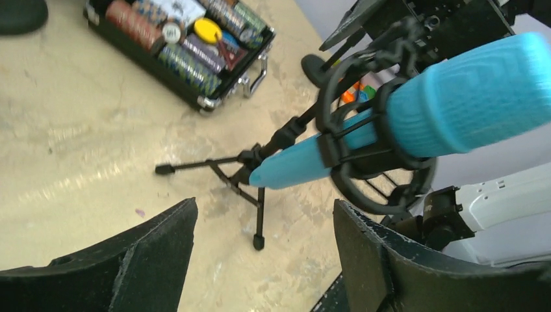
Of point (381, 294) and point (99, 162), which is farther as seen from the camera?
point (99, 162)

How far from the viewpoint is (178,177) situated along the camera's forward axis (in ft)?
1.17

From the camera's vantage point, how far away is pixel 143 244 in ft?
0.29

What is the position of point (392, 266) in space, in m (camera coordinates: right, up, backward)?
(0.029, -0.028, -0.073)

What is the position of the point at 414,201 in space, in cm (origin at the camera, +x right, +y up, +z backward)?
(7.8, -2.5, -16.2)

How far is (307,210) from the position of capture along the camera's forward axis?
1.520ft

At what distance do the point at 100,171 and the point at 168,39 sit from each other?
0.21 meters

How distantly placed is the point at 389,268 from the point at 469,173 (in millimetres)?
787

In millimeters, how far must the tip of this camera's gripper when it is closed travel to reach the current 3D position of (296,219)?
302

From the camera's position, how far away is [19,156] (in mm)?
267

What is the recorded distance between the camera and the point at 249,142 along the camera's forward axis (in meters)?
0.46

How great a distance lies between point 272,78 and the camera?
578 mm

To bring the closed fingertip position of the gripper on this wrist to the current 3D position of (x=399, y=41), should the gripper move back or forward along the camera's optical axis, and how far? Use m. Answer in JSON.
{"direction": "forward", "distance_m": 0.042}

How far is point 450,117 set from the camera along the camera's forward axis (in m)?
0.12

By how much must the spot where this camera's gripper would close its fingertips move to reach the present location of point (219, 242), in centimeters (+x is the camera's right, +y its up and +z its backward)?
(-6.7, -8.1, -19.9)

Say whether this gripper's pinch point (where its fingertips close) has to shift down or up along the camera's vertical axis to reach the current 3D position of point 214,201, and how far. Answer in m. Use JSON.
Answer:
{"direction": "down", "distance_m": 0.033}

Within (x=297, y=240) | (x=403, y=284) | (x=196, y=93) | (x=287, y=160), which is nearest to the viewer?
(x=403, y=284)

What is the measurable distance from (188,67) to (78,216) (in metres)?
0.23

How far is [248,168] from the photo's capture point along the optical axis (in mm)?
323

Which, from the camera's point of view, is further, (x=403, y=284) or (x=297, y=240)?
(x=297, y=240)

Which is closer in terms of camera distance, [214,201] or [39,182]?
[39,182]

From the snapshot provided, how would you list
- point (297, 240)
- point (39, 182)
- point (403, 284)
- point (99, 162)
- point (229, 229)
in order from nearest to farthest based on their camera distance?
1. point (403, 284)
2. point (39, 182)
3. point (99, 162)
4. point (229, 229)
5. point (297, 240)

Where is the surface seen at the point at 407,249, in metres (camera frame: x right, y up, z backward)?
(0.037, -0.026, -0.080)

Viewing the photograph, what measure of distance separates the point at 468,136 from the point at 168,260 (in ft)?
0.43

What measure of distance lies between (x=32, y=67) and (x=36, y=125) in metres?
0.08

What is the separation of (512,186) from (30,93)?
63.2 cm

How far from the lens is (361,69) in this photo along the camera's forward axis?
0.17 meters
